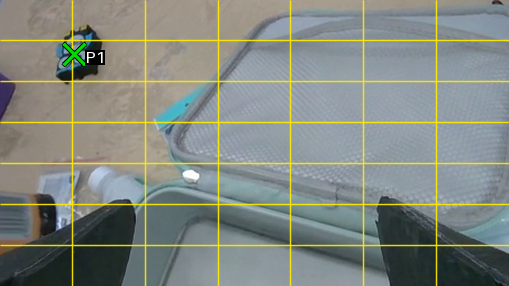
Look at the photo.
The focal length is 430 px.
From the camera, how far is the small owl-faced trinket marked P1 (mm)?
approx. 522 millimeters
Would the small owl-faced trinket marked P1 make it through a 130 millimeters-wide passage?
yes
